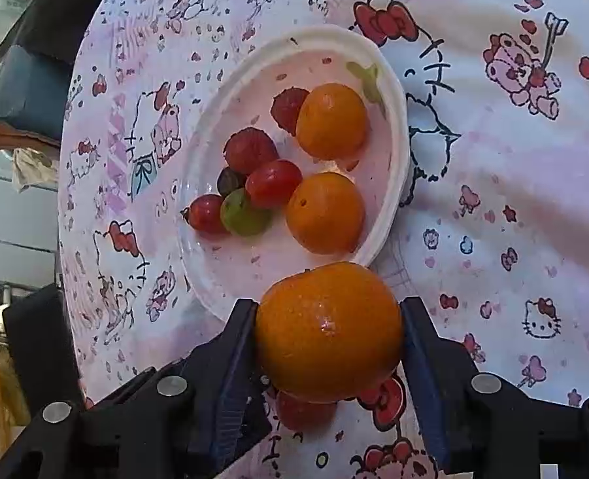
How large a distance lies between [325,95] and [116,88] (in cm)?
37.5

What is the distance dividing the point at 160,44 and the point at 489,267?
0.443 meters

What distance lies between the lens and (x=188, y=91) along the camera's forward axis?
35.4 centimetres

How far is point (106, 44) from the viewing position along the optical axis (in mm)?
489

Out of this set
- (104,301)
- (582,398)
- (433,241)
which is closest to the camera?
(582,398)

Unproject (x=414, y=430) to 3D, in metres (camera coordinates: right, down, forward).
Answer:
(0.054, 0.090, 0.167)

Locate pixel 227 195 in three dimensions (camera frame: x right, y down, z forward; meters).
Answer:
(-0.046, -0.030, 0.271)

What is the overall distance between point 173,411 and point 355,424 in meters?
0.142

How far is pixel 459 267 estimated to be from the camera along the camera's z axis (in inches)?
6.80

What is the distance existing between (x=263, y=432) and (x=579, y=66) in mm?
216

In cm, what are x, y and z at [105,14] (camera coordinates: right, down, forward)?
(-30.6, -34.3, 51.1)

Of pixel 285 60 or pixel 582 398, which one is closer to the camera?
pixel 582 398

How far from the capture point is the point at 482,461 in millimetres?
60

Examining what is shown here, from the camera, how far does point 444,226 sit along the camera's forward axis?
0.591 ft

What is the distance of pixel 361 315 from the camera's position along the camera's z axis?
0.101 metres

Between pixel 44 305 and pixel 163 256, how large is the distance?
22.4 centimetres

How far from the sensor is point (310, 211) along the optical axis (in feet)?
0.671

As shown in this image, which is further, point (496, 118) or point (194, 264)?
point (194, 264)

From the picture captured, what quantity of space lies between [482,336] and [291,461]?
12.6 centimetres

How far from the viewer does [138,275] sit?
0.381 metres

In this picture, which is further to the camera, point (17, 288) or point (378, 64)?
point (17, 288)

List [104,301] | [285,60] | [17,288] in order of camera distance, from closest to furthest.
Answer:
[285,60] < [104,301] < [17,288]

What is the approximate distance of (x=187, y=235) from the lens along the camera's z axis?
0.301 m
